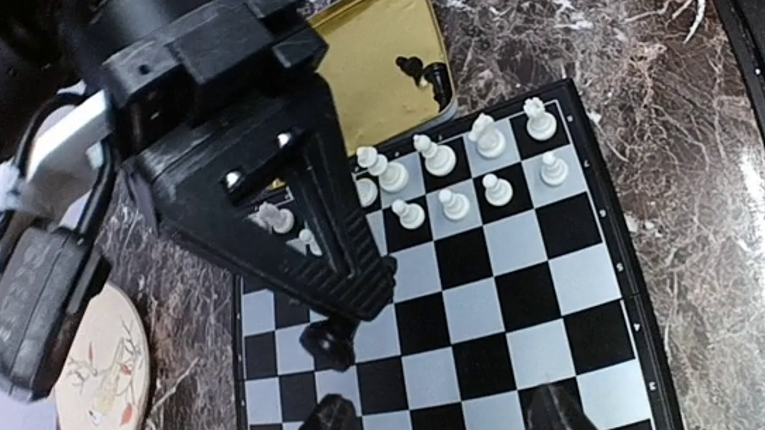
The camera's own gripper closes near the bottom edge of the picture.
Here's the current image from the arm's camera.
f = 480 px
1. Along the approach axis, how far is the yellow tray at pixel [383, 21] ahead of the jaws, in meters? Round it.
Approx. 0.36 meters.
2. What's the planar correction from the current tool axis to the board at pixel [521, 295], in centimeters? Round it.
You'd move 4 centimeters to the right and 8 centimeters down.
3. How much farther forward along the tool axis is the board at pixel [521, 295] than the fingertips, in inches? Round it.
5 inches forward.
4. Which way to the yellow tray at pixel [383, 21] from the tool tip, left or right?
Left.
